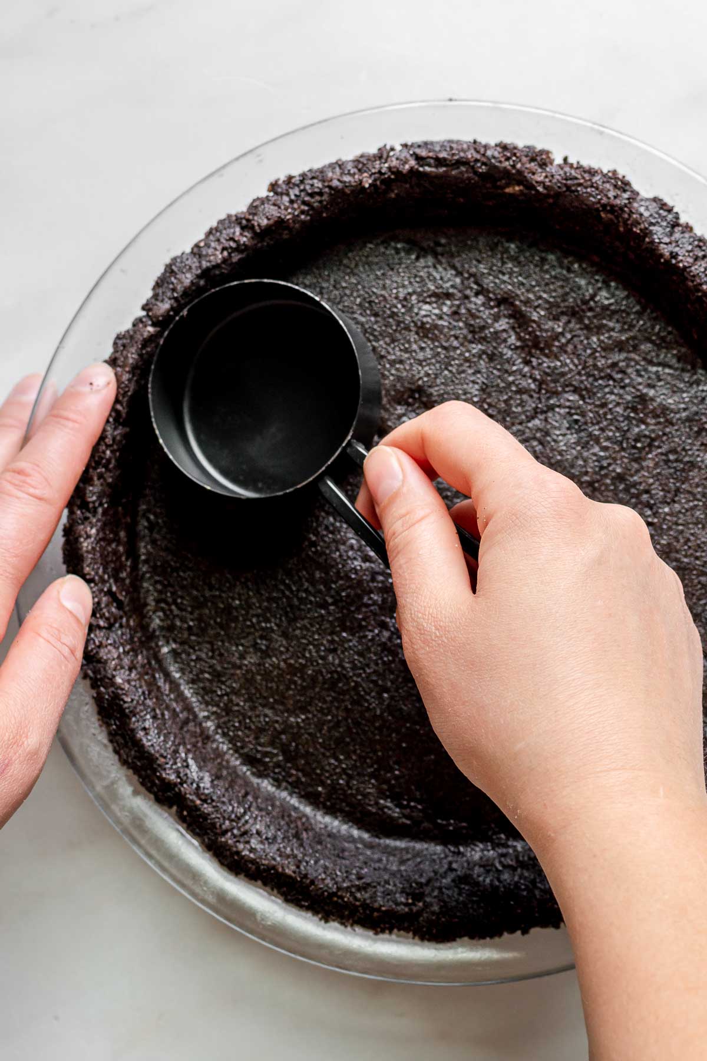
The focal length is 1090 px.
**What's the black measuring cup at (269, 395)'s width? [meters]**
about 0.060 m

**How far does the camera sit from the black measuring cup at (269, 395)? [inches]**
about 11.9 in

